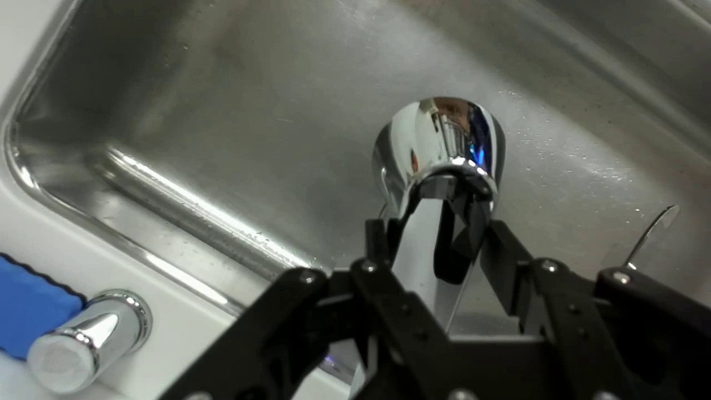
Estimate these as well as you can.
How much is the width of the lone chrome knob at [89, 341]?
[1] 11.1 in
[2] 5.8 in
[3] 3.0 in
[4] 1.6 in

4

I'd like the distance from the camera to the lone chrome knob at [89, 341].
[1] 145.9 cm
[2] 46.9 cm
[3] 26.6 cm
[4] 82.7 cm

3

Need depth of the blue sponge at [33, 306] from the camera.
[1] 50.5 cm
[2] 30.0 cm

2

